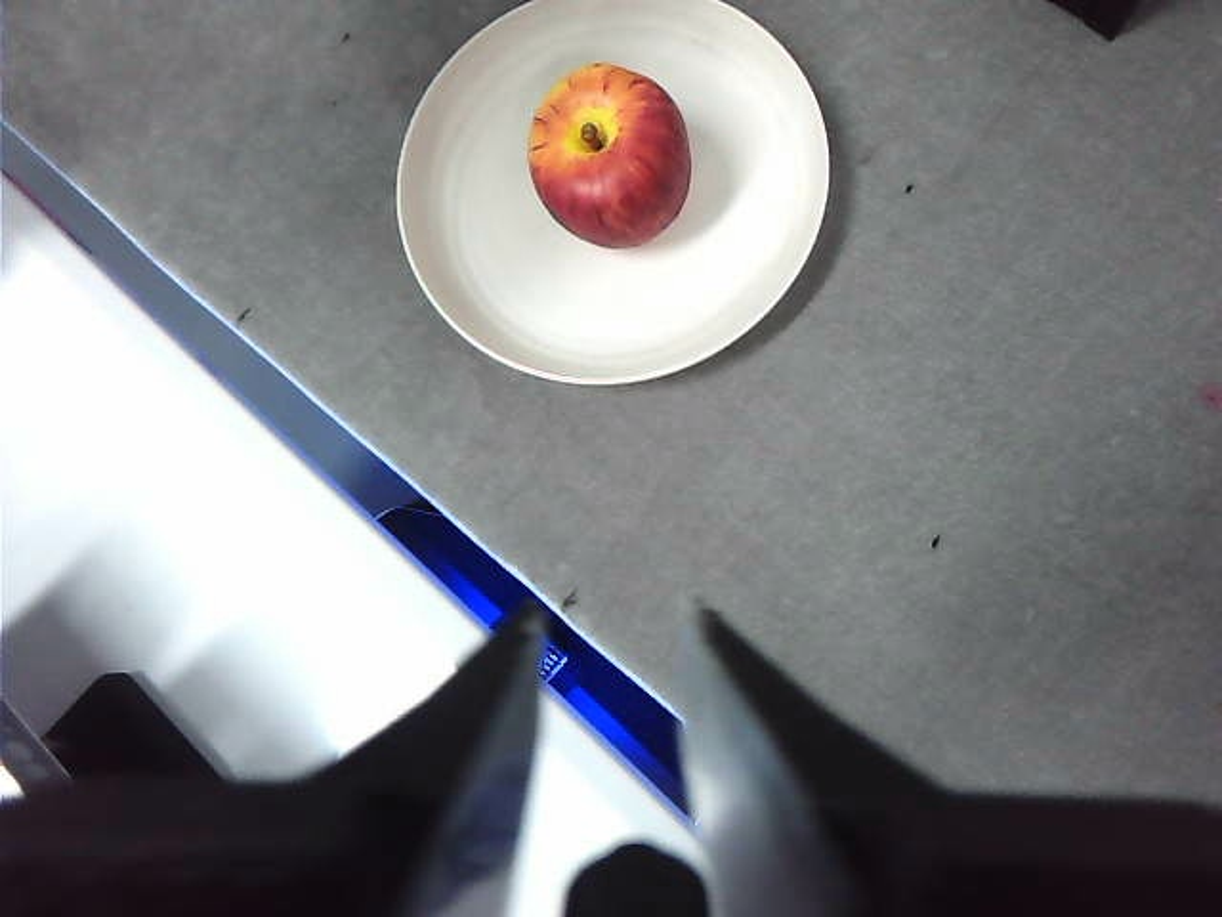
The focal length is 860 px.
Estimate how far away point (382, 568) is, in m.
0.399
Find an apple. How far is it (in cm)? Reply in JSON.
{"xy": [611, 155], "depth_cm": 35.8}
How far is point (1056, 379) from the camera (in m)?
0.379
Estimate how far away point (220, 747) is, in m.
0.392
